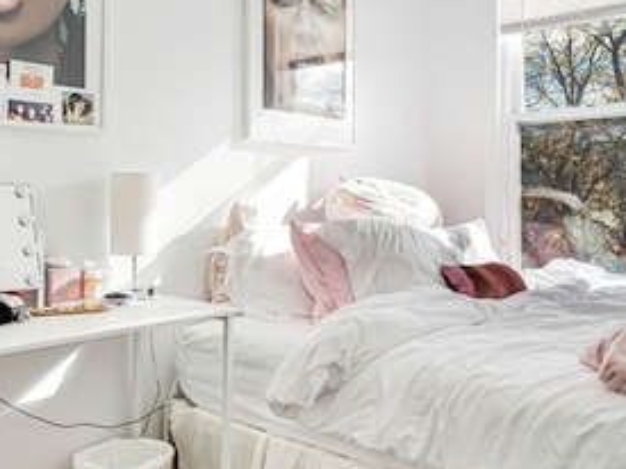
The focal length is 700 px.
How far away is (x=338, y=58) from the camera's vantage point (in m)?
3.14

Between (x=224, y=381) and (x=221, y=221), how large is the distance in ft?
2.45

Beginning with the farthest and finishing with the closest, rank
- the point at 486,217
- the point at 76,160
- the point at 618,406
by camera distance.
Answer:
the point at 486,217
the point at 76,160
the point at 618,406

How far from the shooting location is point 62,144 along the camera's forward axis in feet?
7.31

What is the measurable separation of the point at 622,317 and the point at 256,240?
4.11ft

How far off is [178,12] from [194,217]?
0.72 meters

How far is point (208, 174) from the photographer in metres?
2.62

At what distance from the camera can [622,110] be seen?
9.85 ft

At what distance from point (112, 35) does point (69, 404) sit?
1.17 metres

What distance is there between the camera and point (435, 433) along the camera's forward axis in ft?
5.45

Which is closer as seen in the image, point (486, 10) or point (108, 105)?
point (108, 105)

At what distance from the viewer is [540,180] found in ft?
10.9

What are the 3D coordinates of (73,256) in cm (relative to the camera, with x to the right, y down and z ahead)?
(-72, 6, 226)

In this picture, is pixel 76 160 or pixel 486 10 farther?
pixel 486 10

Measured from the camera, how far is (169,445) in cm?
236

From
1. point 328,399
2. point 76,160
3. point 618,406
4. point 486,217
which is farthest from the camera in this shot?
point 486,217

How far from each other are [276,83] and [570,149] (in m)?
1.43

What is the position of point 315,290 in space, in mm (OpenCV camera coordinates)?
(16, 180, 2311)

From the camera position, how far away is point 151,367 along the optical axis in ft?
8.19

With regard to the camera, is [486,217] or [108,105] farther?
[486,217]

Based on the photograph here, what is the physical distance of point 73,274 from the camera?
2.16 meters

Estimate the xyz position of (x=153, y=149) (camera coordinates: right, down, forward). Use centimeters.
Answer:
(-53, -29, 245)

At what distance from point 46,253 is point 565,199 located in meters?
2.25
